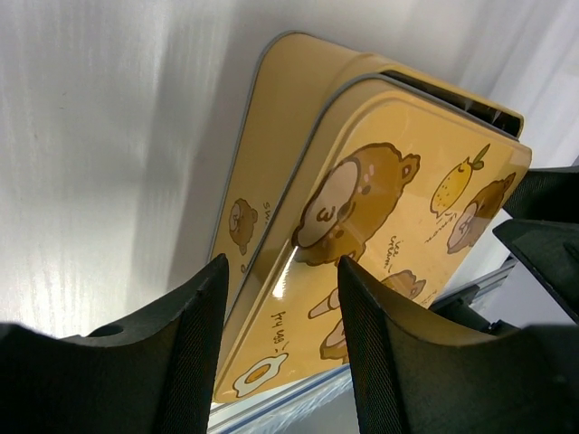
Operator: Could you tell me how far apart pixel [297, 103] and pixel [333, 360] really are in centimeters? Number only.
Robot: 16.8
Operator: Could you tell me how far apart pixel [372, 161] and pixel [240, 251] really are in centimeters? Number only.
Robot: 8.2
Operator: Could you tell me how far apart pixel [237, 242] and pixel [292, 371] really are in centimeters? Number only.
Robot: 8.8
